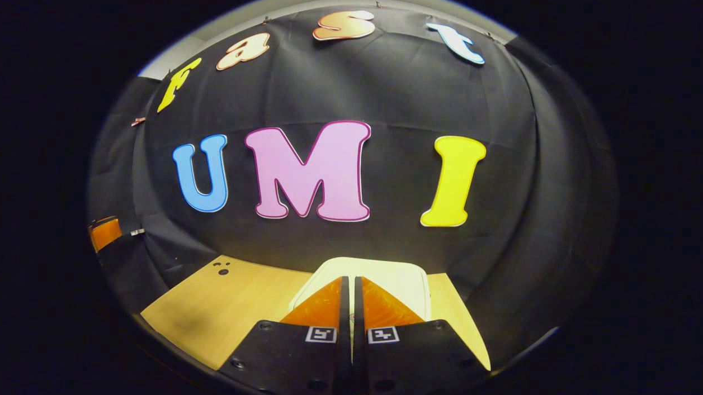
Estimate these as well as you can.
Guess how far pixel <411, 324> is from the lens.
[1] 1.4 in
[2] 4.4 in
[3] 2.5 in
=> 3
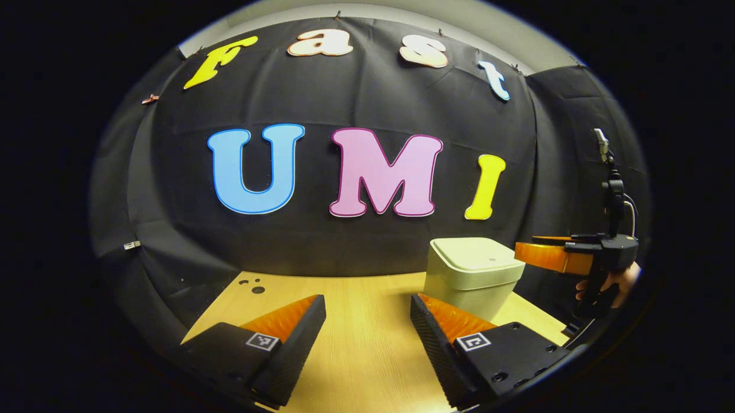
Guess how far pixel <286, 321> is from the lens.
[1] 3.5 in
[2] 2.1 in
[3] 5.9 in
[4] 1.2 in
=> 1
